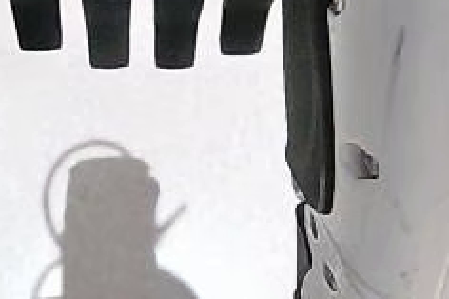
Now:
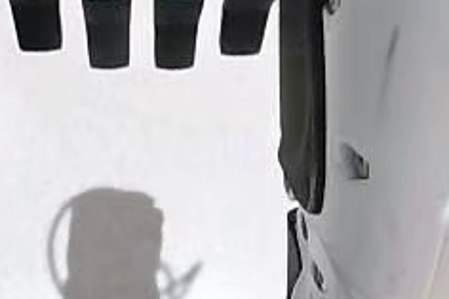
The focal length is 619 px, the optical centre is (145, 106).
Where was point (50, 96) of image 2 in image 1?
[7, 130]
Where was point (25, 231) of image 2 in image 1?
out of view
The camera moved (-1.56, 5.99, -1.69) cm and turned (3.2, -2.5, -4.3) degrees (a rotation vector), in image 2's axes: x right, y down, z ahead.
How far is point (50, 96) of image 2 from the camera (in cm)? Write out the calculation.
Match in image 1: (7, 130)
Lens distortion: small
Without the rotation = (7, 130) rotated by (-3.2, 2.5, 4.3) degrees = (32, 155)
Parallax in y = 155 − 96 = 59 px
Pixels from centre = 155 − 106 = 49 px
Depth = (focal length × move down − pixels from centre × move ahead) ÷ parallax = (619 × 5.99 − 49 × (-1.69)) ÷ 59 = (3707.81 − (-82.81)) ÷ 59 = 3790.62 ÷ 59 = 64.2 cm
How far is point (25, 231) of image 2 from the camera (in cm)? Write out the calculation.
Match in image 1: out of view, so can't triangulate
Estimated depth ≈ 59.4 cm
